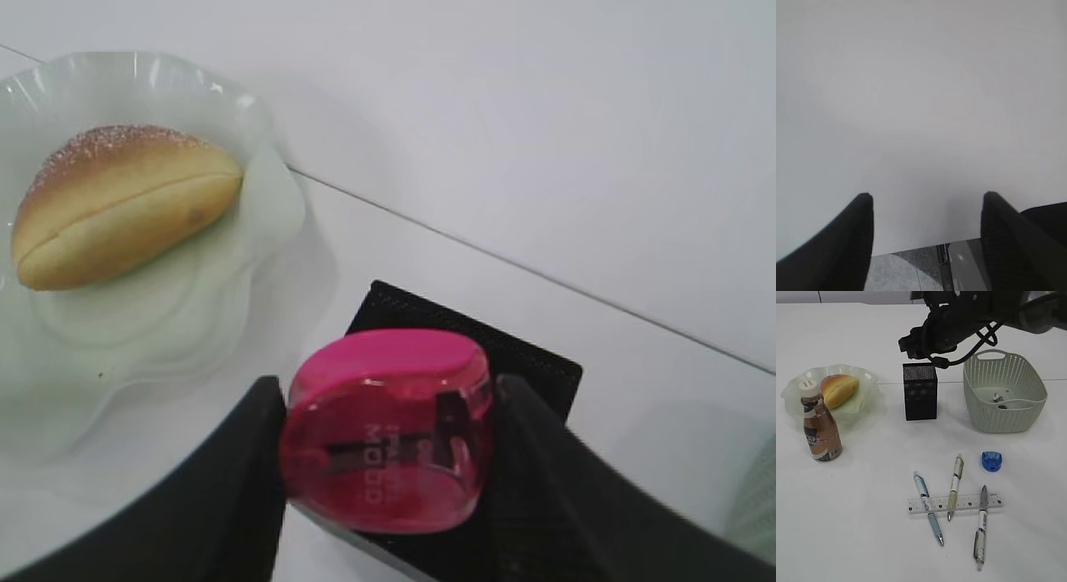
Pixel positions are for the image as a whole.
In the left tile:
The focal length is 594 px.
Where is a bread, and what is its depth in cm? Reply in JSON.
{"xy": [123, 200], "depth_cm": 28.7}
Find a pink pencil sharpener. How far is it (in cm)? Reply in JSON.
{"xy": [389, 436], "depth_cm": 10.7}
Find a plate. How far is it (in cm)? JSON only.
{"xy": [249, 123], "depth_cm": 32.8}
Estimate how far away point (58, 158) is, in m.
0.292
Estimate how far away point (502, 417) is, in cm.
10.0
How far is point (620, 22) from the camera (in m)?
0.400
